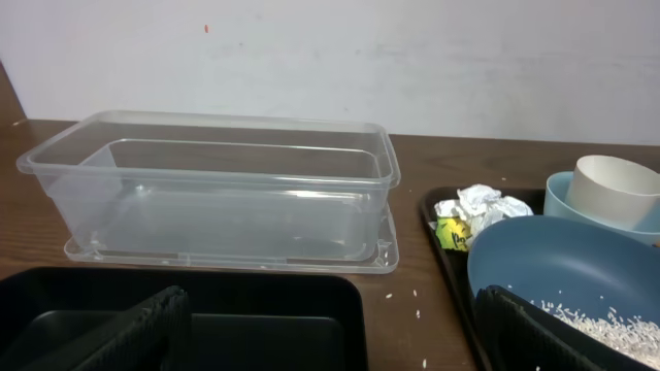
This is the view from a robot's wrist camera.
Query: Compared with panning right, does panning the camera left carry less or more chance of the dark-blue bowl at column 541, row 256 blocking the middle of the view?
Result: less
Query: If the white cup were removed, would the number of items to the left of the gripper, from the camera's view, go down?
Result: no
Query: Seen from the wrist camera, if a straight sideways move brings the gripper against the white cup, which side of the white cup, left or right, stays untouched?
Result: right
Query: Would the dark-blue bowl at column 541, row 256 be cut away before the middle if you cropped the photo bit by bit from its left side?
Result: no
